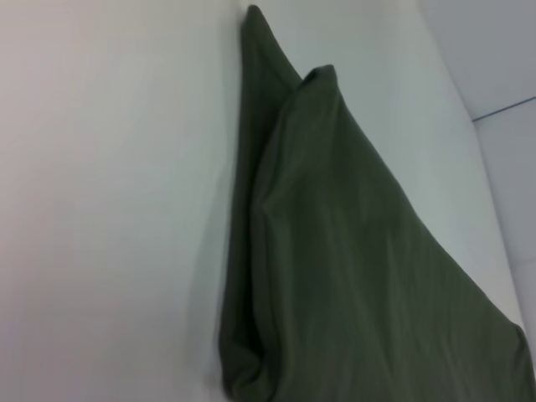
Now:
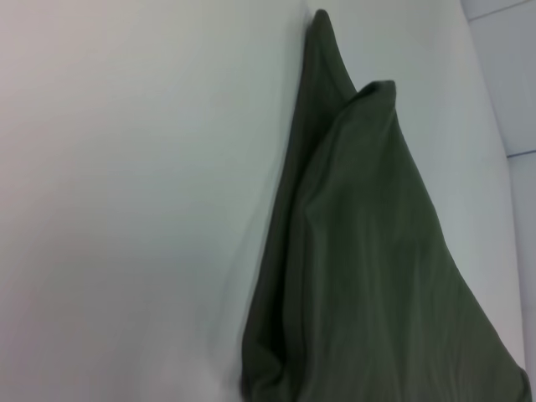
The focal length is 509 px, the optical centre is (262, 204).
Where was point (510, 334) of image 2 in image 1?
[502, 292]
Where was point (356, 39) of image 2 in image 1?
[295, 30]
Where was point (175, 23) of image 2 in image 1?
[100, 41]
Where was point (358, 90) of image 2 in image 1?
[302, 78]
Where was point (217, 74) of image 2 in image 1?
[152, 84]
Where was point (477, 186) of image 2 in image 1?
[445, 153]
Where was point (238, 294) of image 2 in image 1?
[207, 294]
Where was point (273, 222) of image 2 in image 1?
[234, 219]
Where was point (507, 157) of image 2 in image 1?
[473, 121]
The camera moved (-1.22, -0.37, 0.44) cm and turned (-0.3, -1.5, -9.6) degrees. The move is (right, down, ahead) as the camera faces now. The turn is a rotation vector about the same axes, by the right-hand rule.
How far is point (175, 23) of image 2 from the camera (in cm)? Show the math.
Match in image 1: (100, 41)
Lens distortion: small
With the camera's turn undone = (100, 41) rotated by (0.3, 1.5, 9.6) degrees = (144, 16)
Parallax in x = 144 − 175 = -31 px
Pixels from centre = 144 − 262 = -118 px
Depth = (focal length × move right − pixels from centre × move ahead) / parallax = (509 × (-1.22) − (-118) × 0.44) / (-31) = (-620.98 − (-51.92)) / (-31) = -569.06 / (-31) = 18.4 cm
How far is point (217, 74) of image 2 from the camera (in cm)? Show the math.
Match in image 1: (152, 84)
Lens distortion: small
With the camera's turn undone = (152, 84) rotated by (0.3, 1.5, 9.6) degrees = (187, 66)
Parallax in x = 187 − 217 = -30 px
Pixels from centre = 187 − 262 = -75 px
Depth = (focal length × move right − pixels from centre × move ahead) / parallax = (509 × (-1.22) − (-75) × 0.44) / (-30) = (-620.98 − (-33)) / (-30) = -587.98 / (-30) = 19.6 cm
